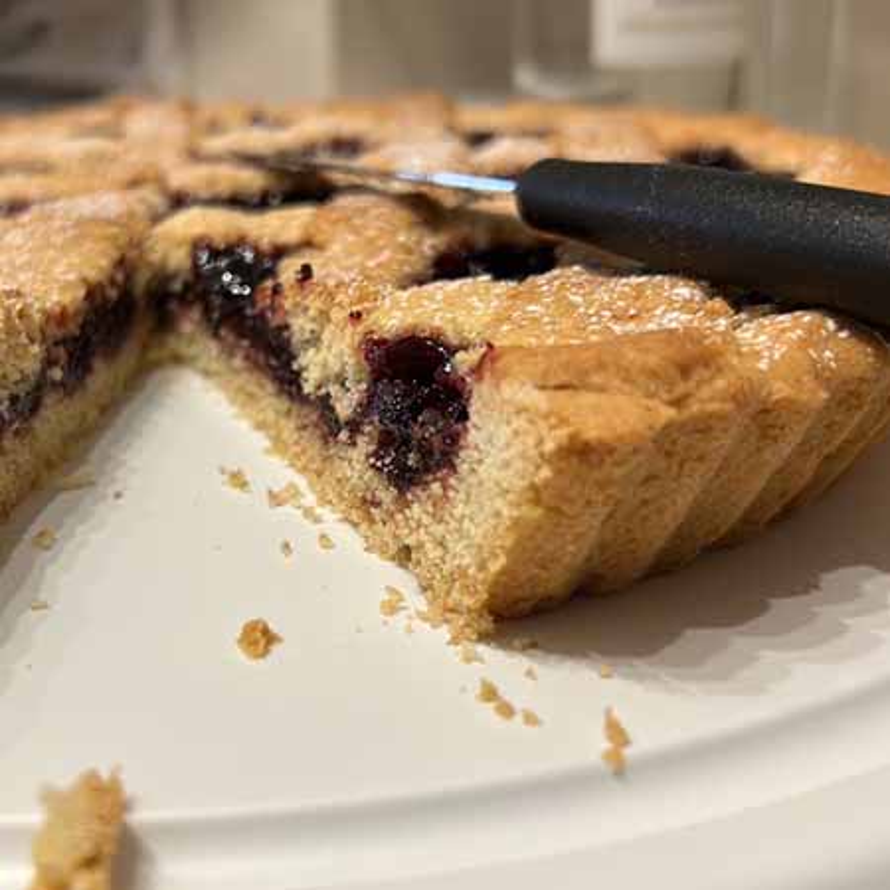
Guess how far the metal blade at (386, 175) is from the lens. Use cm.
34.9
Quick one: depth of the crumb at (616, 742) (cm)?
25.2
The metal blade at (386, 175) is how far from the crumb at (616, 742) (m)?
0.140
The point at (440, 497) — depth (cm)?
28.3
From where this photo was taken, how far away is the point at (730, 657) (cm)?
26.7
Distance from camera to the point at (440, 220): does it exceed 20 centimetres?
yes
